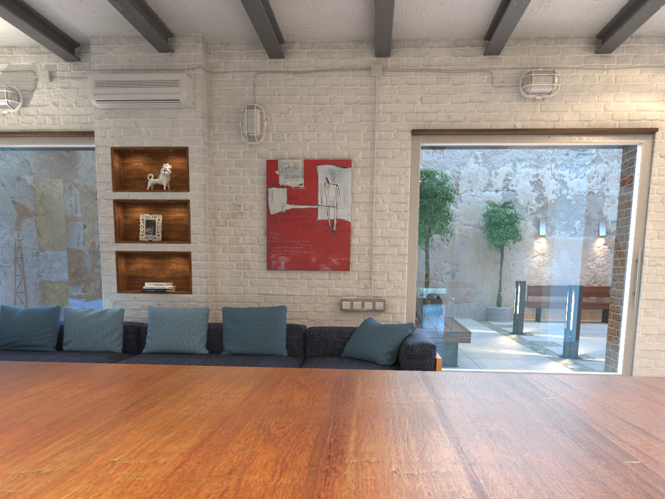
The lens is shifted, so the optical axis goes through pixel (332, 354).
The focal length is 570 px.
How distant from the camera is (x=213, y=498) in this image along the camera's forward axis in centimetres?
53

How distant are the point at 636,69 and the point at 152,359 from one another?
455cm

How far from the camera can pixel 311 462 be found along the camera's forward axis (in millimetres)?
631

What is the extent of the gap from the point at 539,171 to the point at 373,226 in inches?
59.5

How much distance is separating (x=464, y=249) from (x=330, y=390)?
433 cm

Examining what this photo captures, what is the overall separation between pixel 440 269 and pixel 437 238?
278 millimetres

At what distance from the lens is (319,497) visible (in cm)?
54

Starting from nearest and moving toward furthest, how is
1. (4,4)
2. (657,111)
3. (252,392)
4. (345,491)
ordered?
(345,491)
(252,392)
(4,4)
(657,111)

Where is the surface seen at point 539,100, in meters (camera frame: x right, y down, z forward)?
(1.73, -2.13, 4.73)

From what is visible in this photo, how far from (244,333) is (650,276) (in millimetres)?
3501

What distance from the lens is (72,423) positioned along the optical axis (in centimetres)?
78

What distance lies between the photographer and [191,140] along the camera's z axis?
4820mm

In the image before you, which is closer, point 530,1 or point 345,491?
point 345,491

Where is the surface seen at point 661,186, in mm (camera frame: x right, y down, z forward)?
(2769, -1416, 4766)

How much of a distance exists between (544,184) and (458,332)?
58.2 inches

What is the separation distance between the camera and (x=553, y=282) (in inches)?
198

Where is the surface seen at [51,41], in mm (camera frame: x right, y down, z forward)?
(-2247, -2504, 4528)

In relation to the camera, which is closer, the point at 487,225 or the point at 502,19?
the point at 502,19

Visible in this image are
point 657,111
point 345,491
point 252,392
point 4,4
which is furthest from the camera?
point 657,111

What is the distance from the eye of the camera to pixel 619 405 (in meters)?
0.92

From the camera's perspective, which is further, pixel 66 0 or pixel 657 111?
pixel 657 111

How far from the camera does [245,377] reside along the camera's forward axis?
112 centimetres

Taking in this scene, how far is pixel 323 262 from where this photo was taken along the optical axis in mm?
5035
